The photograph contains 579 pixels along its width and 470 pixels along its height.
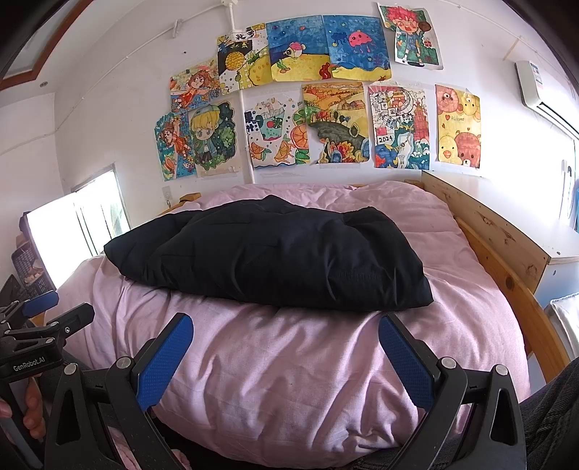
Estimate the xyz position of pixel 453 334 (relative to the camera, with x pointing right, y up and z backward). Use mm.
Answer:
(207, -106, -204)

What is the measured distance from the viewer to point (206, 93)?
2.580ft

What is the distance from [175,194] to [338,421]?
1.223m

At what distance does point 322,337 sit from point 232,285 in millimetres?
128

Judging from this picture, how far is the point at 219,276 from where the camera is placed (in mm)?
270

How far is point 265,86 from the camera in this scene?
751 mm

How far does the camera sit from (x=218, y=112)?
0.836m

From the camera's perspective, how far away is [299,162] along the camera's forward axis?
2.944 feet

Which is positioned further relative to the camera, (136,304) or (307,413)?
(136,304)

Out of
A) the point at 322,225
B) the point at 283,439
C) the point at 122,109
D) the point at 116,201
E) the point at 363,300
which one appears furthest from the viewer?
the point at 116,201

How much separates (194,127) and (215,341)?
3.286ft

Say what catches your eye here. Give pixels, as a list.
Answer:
- dark crate [30, 269]

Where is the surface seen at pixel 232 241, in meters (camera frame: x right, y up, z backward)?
(-0.071, 0.010, -0.284)

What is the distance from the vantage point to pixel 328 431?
153mm

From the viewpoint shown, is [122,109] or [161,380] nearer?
[161,380]

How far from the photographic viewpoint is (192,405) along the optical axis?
0.186 metres

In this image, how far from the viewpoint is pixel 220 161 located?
95.3 centimetres

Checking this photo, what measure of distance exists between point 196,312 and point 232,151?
84.1cm
